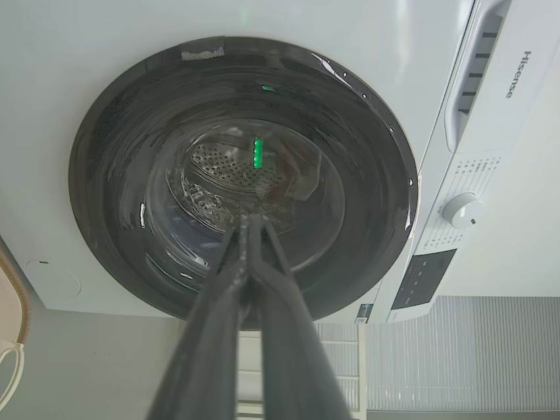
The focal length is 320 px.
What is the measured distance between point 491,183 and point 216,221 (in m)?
0.443

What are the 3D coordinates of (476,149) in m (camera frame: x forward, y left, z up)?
(0.457, -0.270, 0.084)

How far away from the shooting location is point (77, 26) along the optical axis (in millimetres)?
358

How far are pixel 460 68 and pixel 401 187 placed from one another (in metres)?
0.157

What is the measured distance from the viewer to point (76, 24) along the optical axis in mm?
356

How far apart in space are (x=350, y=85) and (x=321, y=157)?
110 mm

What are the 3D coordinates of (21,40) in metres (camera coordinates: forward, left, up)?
(0.367, 0.324, 0.213)

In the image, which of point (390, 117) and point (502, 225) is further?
point (502, 225)

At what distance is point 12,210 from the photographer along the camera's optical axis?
53.2 cm

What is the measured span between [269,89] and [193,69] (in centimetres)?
9.1

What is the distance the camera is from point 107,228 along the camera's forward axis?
495 mm

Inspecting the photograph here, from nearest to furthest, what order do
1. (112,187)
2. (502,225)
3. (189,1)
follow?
1. (189,1)
2. (112,187)
3. (502,225)

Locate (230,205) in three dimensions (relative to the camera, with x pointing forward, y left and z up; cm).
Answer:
(55.6, 8.6, 0.9)

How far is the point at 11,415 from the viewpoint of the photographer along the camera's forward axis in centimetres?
61.4

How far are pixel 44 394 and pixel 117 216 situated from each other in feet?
1.877

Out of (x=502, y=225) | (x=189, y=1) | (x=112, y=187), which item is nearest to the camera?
(x=189, y=1)

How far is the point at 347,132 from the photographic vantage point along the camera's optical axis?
0.411 meters

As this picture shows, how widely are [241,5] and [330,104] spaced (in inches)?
5.80

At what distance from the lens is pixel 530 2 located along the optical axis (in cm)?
35.1

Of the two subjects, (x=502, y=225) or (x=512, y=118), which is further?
(x=502, y=225)

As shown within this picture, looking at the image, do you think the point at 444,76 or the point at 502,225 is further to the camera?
the point at 502,225

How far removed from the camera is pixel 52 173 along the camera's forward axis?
48.1 centimetres

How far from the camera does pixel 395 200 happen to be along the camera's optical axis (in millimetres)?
459
